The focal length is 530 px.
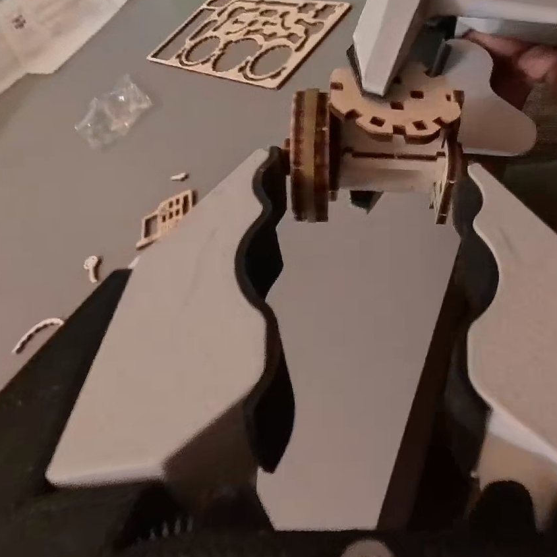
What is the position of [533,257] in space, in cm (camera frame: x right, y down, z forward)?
(4.7, -0.4, 9.0)

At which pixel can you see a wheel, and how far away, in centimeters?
[309,155], 12.3 centimeters

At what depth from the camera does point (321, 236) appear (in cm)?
26.4

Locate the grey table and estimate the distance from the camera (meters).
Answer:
[31, 264], 0.372 meters

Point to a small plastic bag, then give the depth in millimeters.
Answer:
[113,110], 417 millimeters

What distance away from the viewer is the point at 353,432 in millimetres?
207

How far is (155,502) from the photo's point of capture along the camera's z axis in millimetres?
68

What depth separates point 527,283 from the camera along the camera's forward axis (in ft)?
0.279

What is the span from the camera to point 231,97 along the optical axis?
0.368 metres

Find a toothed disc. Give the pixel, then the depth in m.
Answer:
[401,110], 0.125 m

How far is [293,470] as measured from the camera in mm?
213

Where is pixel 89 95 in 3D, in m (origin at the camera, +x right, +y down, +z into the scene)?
(-0.153, -0.160, 0.470)

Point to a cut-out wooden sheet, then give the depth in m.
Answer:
[250,38], 0.397 m

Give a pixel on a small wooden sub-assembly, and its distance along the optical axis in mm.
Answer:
(387,161), 128 mm

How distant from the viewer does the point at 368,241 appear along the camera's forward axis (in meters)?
0.248

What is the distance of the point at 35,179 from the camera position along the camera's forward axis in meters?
0.432
